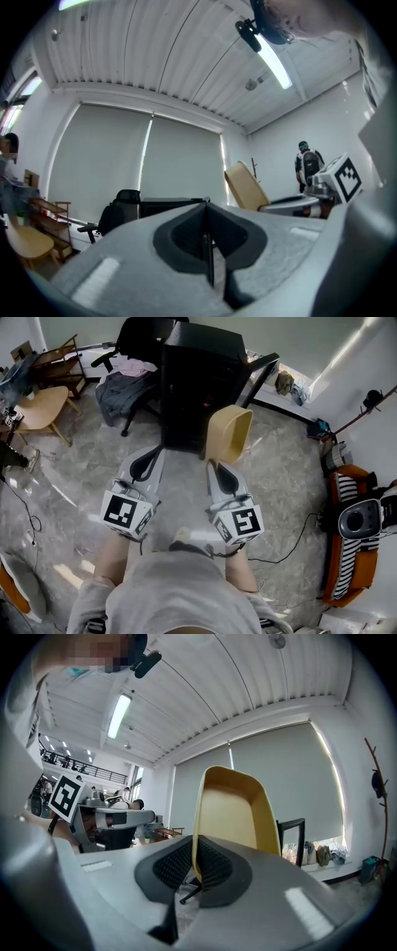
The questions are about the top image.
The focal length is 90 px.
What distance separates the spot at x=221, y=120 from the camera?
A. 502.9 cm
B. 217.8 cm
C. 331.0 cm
B

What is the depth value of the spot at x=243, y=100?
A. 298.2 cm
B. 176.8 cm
B

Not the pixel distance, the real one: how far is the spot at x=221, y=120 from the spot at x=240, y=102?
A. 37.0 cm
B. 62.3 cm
B

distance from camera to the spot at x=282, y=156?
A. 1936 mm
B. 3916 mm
A

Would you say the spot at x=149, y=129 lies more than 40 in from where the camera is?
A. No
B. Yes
B

